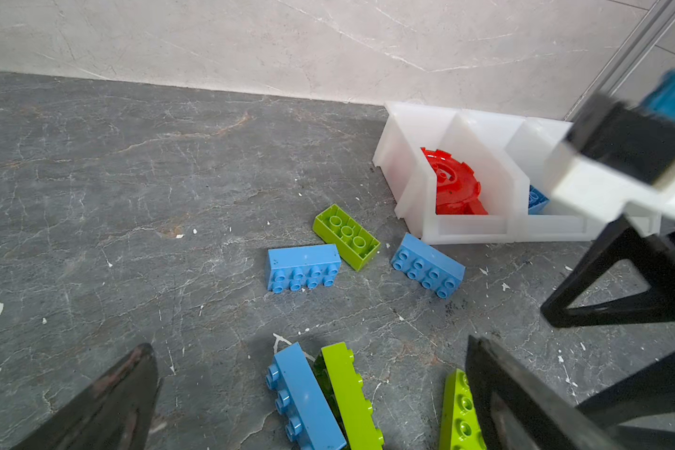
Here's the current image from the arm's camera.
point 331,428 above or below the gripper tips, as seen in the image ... Below
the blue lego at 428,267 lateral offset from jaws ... 112 mm to the right
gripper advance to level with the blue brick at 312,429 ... 49 mm
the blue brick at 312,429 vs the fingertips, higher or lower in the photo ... Lower
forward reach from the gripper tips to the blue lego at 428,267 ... 181 mm
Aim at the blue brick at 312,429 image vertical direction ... Down
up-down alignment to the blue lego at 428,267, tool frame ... 119 mm down
